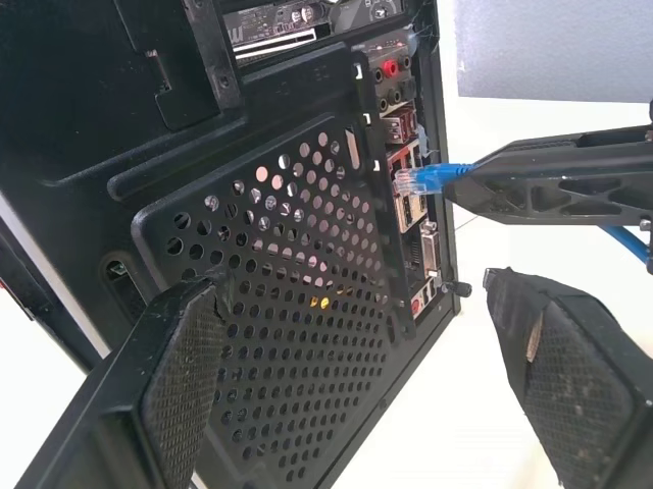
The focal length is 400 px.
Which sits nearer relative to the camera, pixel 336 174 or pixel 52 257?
pixel 52 257

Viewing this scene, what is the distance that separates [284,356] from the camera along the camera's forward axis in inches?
6.71

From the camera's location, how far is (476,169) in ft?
0.521

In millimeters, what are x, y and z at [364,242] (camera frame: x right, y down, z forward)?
(18, -2, 196)

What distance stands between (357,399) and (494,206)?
12.5 centimetres

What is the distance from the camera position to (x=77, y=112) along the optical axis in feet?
0.328

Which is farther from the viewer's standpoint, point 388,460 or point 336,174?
point 388,460

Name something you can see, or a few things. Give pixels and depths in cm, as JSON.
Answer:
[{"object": "plug", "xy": [413, 179], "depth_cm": 19.3}]

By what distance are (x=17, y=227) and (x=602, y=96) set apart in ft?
2.317

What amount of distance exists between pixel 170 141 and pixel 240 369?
0.086 meters

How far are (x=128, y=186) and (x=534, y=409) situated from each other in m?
0.113

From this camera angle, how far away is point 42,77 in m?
0.094

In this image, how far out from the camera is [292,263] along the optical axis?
162 millimetres

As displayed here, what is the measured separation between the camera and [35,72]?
9.2 cm

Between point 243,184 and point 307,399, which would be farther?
point 307,399

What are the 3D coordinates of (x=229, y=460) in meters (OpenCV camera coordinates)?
(-0.038, 0.083, 0.154)

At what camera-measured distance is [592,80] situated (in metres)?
0.573

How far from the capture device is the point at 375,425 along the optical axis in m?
0.230
